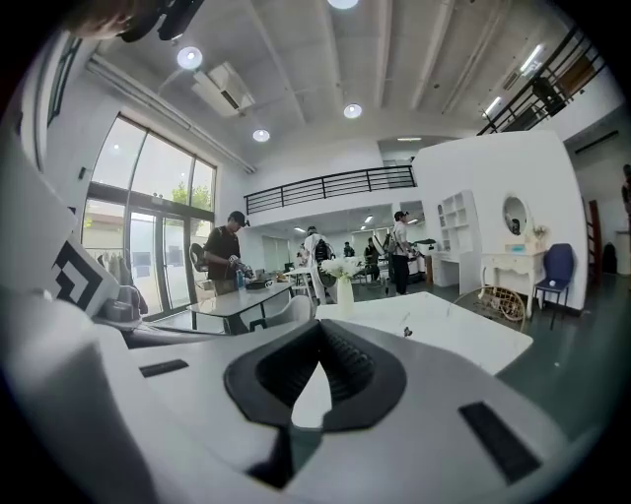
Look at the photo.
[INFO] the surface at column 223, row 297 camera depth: 140cm
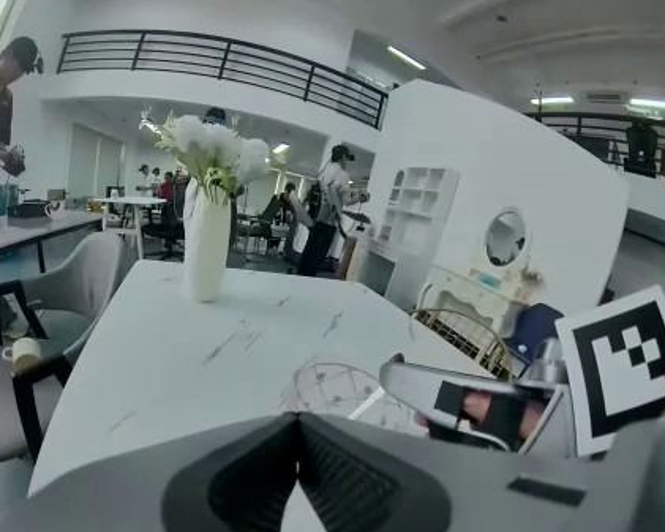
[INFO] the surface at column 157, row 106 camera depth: 321cm
